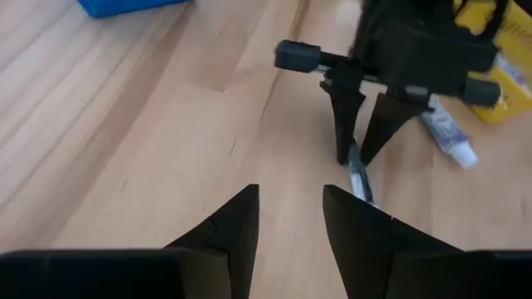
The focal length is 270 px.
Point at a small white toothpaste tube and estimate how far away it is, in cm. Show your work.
Pixel: (451, 139)
Edges: (436, 142), (457, 127)
Size in the image = √((457 − 436)² + (142 − 127)²) = 26 px
Real size ≈ 2.6 cm
Depth = focal length × real size ÷ size in the image = 270 × 2.6 ÷ 26 = 27.0 cm
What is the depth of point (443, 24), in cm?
16.8
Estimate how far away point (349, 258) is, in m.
0.08
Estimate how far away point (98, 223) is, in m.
0.21
